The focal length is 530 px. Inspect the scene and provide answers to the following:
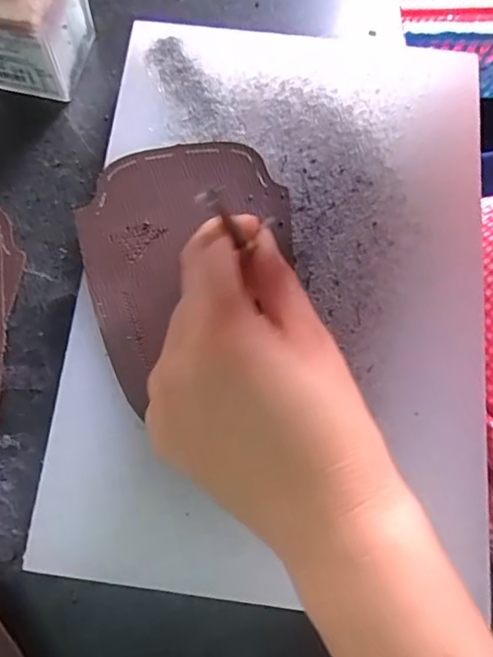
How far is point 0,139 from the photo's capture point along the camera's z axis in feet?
1.035

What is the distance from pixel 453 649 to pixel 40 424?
203 mm

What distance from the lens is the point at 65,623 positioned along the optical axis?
23.5cm

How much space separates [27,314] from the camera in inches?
11.01

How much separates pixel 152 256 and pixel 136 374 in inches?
2.37

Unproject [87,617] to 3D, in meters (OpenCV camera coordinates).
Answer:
(-0.077, 0.136, 0.237)

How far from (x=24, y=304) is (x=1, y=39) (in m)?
0.144

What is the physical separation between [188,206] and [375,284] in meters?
0.102

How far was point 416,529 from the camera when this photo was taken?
16.9 centimetres

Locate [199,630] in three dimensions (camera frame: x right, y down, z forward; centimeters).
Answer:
(-2.4, 14.2, 24.0)

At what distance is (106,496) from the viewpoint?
0.225 m

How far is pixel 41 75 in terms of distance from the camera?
0.304 m

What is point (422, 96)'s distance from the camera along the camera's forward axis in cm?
30.7

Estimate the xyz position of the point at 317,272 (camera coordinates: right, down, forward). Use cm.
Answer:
(3.3, -2.7, 26.8)

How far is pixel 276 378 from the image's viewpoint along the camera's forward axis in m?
0.167

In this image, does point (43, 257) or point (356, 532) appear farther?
point (43, 257)

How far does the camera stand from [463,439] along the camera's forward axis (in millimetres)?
246

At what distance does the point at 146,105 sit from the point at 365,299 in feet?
0.521

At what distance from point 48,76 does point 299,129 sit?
14.9 cm
